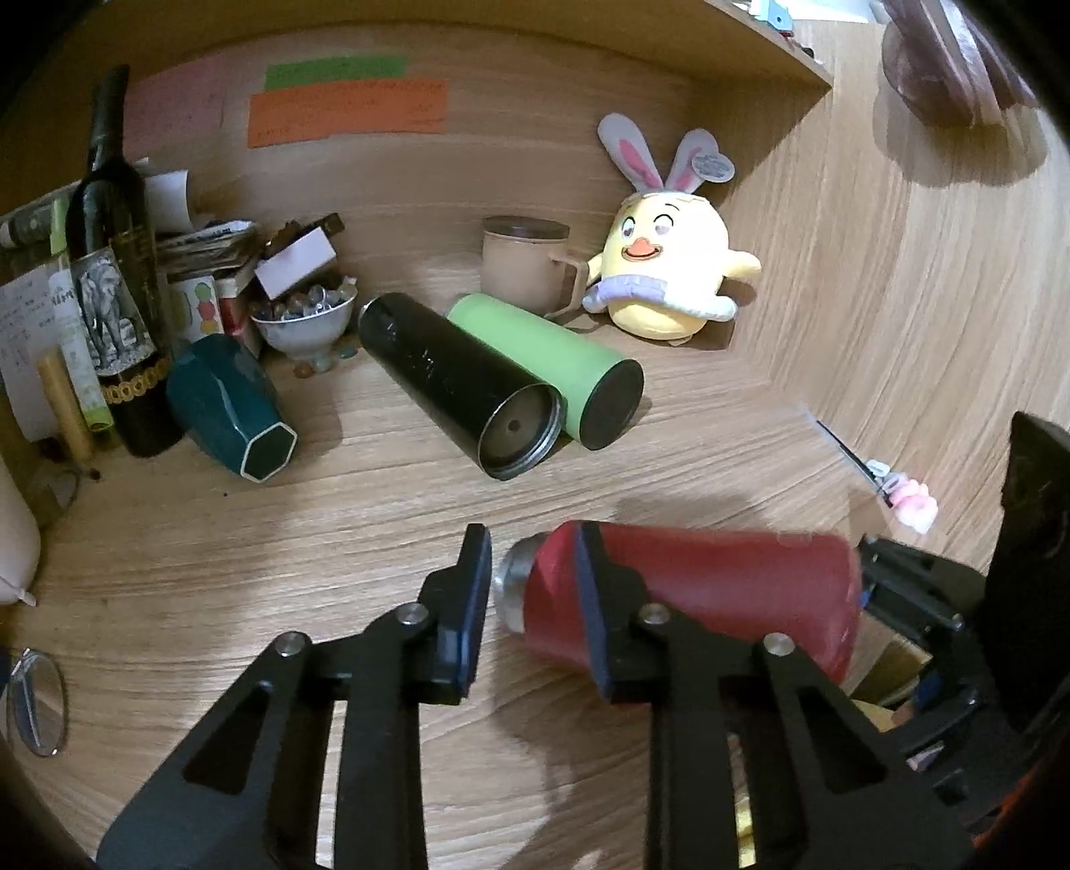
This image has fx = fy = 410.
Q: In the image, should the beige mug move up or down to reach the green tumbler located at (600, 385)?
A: Down
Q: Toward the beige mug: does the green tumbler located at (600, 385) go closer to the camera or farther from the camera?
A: Farther
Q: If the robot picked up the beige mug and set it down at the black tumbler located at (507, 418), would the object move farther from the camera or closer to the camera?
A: Closer
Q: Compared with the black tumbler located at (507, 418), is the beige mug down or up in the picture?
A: Up
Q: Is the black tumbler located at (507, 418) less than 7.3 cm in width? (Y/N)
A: Y
